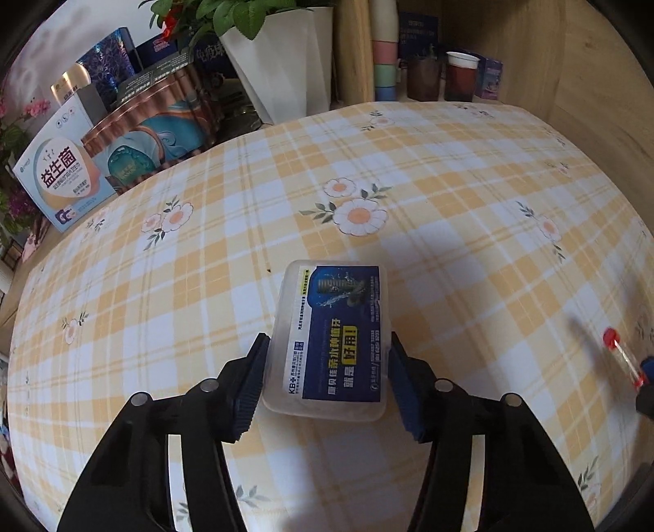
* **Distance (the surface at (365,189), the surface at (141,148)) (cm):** 32.6
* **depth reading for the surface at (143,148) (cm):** 26.2
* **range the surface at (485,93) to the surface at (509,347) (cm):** 60.8
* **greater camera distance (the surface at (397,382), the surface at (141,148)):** surface at (141,148)
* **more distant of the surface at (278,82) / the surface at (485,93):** surface at (485,93)
